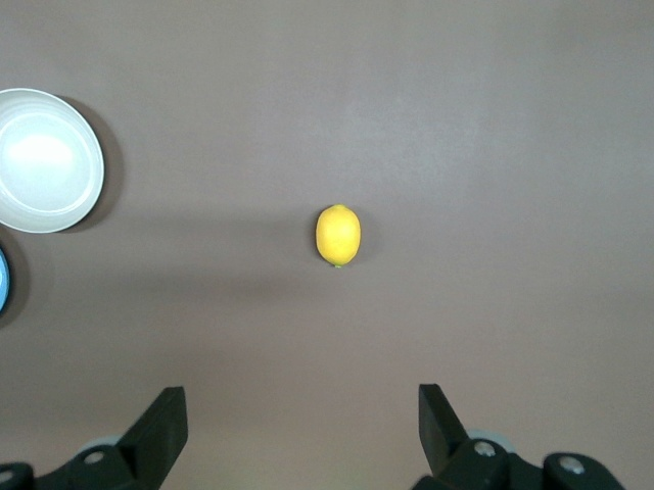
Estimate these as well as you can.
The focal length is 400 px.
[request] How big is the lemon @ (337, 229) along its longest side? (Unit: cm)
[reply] around 8.5 centimeters
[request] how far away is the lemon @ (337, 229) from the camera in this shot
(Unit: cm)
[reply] around 52.4 centimeters
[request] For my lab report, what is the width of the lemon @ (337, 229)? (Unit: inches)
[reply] around 2.3 inches
